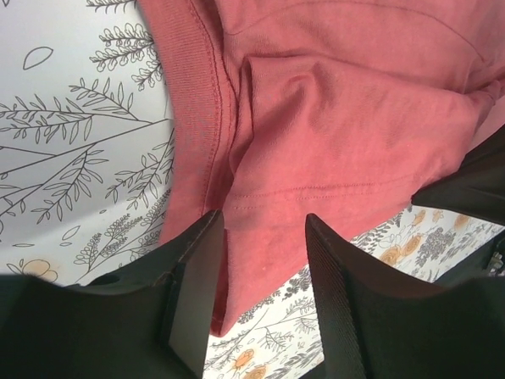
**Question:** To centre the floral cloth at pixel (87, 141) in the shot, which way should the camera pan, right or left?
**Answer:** left

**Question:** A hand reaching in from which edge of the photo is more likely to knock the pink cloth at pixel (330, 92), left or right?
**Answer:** right

